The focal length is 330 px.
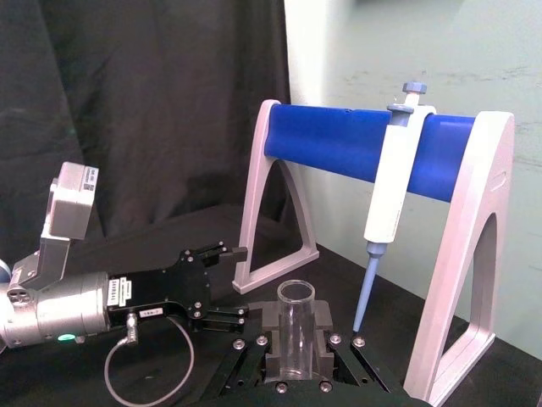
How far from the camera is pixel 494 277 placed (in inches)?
13.11

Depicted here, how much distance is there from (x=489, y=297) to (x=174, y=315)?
1.085ft

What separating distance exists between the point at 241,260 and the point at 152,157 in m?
0.419

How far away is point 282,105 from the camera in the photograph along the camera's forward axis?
436 mm

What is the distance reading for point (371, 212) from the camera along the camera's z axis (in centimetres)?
29.6

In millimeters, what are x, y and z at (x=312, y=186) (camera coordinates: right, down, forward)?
(133, -58, 1066)

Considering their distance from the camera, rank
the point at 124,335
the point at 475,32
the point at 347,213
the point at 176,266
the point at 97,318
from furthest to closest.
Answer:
the point at 347,213 → the point at 475,32 → the point at 124,335 → the point at 176,266 → the point at 97,318

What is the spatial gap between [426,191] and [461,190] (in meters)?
0.033

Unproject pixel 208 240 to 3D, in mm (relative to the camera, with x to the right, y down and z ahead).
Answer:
(-125, 74, 681)

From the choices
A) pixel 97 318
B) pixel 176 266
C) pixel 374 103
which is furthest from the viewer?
pixel 374 103

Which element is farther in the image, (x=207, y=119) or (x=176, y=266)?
(x=207, y=119)

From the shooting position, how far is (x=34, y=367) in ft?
1.293

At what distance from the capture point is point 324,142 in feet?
1.245

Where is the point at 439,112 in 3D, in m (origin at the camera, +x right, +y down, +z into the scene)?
(0.344, -0.187, 0.675)

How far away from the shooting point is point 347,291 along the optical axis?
510 mm

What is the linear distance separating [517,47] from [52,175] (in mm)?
846

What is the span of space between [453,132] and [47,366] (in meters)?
0.501

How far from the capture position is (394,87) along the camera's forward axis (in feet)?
2.430

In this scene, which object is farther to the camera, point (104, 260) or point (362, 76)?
point (362, 76)

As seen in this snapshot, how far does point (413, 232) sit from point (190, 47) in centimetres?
66.1

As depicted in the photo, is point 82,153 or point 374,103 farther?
point 374,103

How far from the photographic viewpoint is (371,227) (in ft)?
0.967

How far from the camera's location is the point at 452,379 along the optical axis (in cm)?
34.8
